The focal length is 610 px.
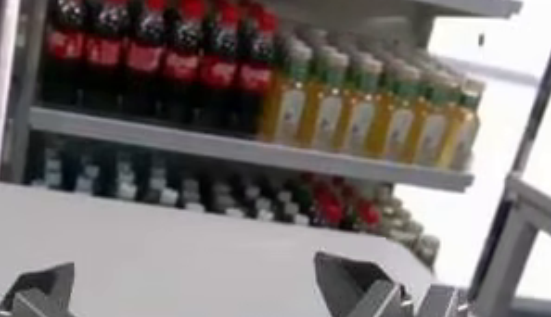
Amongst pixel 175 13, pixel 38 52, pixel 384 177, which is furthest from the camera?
pixel 384 177

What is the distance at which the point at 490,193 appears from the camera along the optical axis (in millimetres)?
1970

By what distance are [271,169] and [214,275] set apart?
0.95 metres

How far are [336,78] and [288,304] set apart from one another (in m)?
0.76

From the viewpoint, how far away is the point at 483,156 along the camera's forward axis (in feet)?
6.37

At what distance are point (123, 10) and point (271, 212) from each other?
0.52m

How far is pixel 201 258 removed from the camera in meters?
0.52

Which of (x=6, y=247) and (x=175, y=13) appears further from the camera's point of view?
(x=175, y=13)

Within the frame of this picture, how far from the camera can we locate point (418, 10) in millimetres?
1577

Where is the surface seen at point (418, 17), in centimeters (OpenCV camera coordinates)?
(35.2, -35.6, 158.5)

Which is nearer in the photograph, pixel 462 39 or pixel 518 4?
pixel 518 4

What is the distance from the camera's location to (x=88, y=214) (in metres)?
0.54

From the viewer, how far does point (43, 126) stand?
1.04m

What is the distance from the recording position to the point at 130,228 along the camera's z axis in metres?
0.54

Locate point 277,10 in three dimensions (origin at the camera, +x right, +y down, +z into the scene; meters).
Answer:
(0.000, -0.357, 1.467)

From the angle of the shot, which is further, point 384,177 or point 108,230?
point 384,177

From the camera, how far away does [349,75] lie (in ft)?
3.98

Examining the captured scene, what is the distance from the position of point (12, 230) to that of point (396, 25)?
1.28 m

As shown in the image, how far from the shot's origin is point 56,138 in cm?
129.9

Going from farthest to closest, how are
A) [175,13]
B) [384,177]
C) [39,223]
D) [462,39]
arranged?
[462,39]
[384,177]
[175,13]
[39,223]

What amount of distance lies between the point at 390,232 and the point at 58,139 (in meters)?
0.74

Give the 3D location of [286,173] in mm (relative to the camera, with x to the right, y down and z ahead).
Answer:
(20, 34, 1447)

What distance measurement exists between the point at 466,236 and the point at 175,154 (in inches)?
41.77
